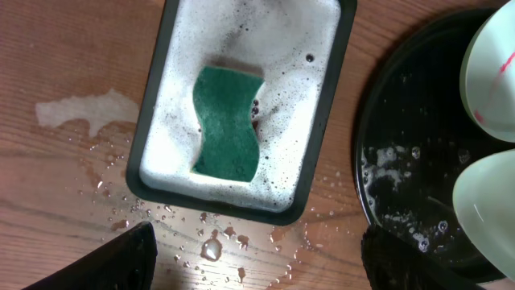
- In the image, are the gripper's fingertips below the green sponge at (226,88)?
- Yes.
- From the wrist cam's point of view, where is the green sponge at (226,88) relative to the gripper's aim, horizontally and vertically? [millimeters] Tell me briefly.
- 34 mm left and 6 mm up, roughly.
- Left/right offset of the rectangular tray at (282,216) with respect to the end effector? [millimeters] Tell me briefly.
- Around 26 mm right.
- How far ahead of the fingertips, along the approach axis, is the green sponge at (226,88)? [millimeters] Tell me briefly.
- Close to 199 mm.
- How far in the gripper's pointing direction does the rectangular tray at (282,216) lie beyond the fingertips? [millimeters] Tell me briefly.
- 159 mm along the approach axis.
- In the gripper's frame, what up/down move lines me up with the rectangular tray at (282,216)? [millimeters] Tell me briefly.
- It's 129 mm down.
